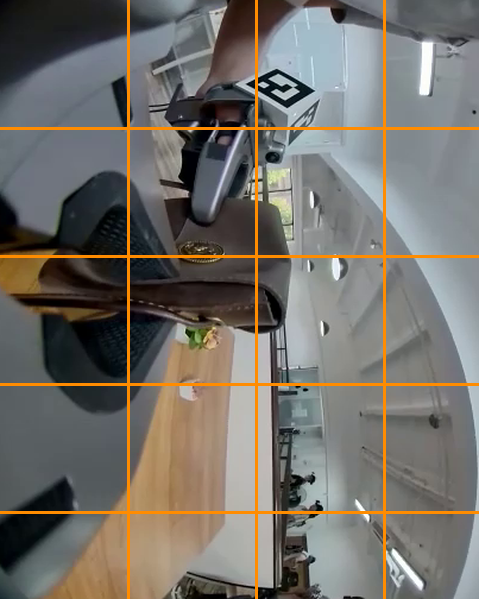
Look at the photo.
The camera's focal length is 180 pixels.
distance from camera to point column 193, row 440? about 50.6cm
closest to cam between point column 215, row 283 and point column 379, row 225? point column 215, row 283
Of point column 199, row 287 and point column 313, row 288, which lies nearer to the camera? point column 199, row 287
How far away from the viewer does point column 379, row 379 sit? about 367.4cm
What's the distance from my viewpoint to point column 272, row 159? about 19.8cm
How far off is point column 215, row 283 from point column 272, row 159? about 20.2cm
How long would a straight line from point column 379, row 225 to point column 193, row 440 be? about 227.1cm
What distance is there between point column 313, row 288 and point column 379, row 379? about 378.8cm
